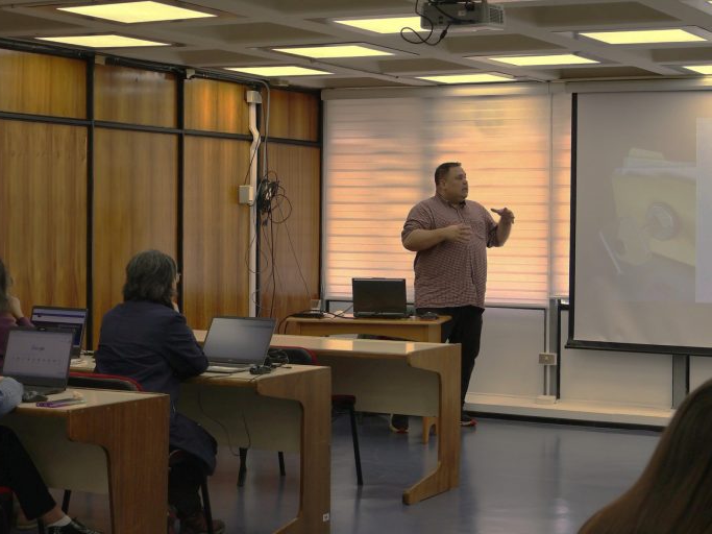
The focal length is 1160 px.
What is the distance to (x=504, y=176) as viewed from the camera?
30.3ft

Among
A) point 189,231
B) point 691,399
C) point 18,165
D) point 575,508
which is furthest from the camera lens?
point 189,231

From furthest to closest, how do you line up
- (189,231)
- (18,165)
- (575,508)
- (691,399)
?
(189,231), (18,165), (575,508), (691,399)

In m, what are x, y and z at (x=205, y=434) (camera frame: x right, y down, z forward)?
(-0.69, 0.76, 5.29)

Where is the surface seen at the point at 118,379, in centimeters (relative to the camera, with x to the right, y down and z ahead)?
(-99, 47, 484)

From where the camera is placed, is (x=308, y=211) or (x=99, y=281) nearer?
(x=99, y=281)

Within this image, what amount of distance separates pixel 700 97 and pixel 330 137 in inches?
122

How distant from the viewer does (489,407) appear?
29.9ft

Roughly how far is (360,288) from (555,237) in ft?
6.06

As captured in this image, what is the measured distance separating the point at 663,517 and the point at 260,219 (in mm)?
8024

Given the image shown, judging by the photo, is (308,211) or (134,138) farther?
(308,211)

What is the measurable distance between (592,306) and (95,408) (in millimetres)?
5379

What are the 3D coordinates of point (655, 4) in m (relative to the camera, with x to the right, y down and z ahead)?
(1.48, -1.29, 5.70)

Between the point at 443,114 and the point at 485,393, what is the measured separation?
7.54 feet

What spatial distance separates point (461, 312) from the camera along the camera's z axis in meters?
8.20

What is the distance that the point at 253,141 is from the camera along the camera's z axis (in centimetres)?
915

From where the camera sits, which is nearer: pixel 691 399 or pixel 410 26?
pixel 691 399

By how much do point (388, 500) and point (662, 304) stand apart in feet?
11.1

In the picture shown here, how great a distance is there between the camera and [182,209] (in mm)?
8547

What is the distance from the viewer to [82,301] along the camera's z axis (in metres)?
7.75

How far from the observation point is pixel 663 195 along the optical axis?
8660mm

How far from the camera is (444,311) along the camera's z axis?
8.18m

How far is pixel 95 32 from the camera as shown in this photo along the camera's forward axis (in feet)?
22.3
